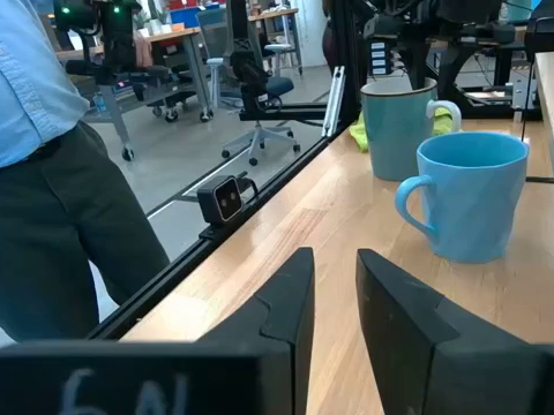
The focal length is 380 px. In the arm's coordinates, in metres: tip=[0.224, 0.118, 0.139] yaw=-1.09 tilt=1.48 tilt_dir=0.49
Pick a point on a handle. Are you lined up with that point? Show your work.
Handle: pixel (421, 180)
Where the gripper would land if lowered straight down: below the picture
Offset right in the picture ≈ 0.083 m
Offset up in the picture ≈ 0.204 m
Picture right, in the arm's axes = (cos(yaw), sin(yaw)) = (cos(-1.09), sin(-1.09)) = (0.462, -0.887)
Picture up, in the arm's axes = (-sin(yaw), cos(yaw)) = (0.887, 0.462)
Move = offset right × picture right + offset up × picture up = 0.083 × (0.462, -0.887) + 0.204 × (0.887, 0.462) = (0.219, 0.021) m
Target = tip + move = (0.224, 0.118) + (0.219, 0.021) = (0.443, 0.139) m
Distance to move = √(0.219² + 0.021²) = 0.220 m
Lined up (within 0.02 m)? 0.220 ≥ 0.02, so no
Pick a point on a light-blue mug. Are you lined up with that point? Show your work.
Light-blue mug: pixel (470, 178)
Where the gripper would land if lowered straight down: below the picture
Offset right in the picture ≈ 0.113 m
Offset up in the picture ≈ 0.180 m
Picture right, in the arm's axes = (cos(yaw), sin(yaw)) = (cos(-1.09), sin(-1.09)) = (0.462, -0.887)
Picture up, in the arm's axes = (-sin(yaw), cos(yaw)) = (0.887, 0.462)
Move = offset right × picture right + offset up × picture up = 0.113 × (0.462, -0.887) + 0.180 × (0.887, 0.462) = (0.212, -0.017) m
Target = tip + move = (0.224, 0.118) + (0.212, -0.017) = (0.436, 0.101) m
Distance to move = √(0.212² + (-0.017)²) = 0.213 m
Lined up (within 0.02 m)? 0.213 ≥ 0.02, so no
